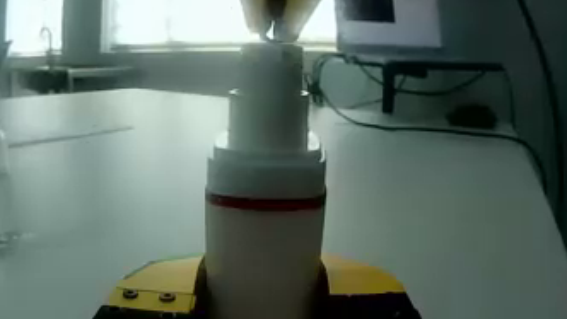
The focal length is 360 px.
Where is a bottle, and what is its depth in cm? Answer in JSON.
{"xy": [268, 166], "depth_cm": 8.0}
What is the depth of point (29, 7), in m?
2.733
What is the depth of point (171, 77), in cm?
179.5
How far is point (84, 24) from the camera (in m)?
2.188
